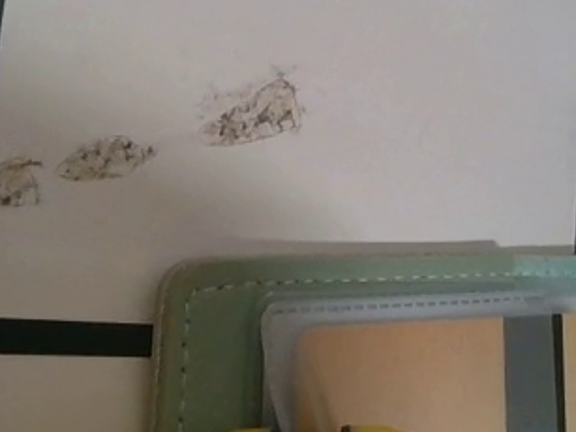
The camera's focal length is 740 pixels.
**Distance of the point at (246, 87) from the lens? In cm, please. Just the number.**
9.7

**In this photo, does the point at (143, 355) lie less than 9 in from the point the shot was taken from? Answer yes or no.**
yes

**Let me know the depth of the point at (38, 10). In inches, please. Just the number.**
3.3

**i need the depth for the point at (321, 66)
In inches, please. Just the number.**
4.0

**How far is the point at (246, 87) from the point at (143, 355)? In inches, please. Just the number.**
1.4

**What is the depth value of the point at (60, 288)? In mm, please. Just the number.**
86

